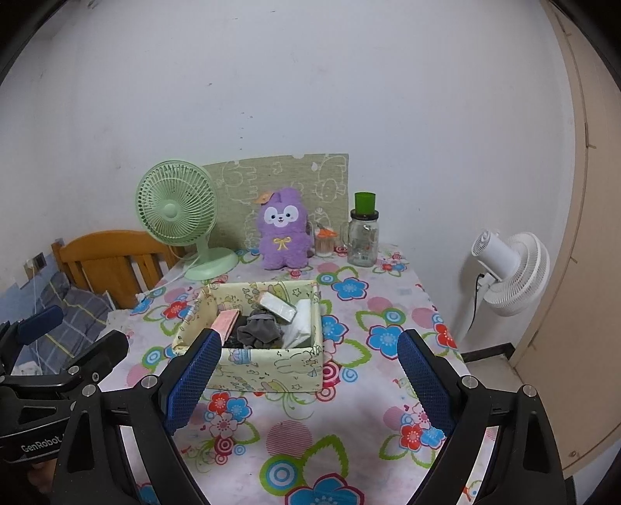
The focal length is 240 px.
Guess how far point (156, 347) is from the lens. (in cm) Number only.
38

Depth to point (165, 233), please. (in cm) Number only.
50

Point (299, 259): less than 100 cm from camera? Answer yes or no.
yes

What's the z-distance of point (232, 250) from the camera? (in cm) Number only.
71

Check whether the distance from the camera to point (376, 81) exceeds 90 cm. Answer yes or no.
no

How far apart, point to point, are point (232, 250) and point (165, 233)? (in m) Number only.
0.24

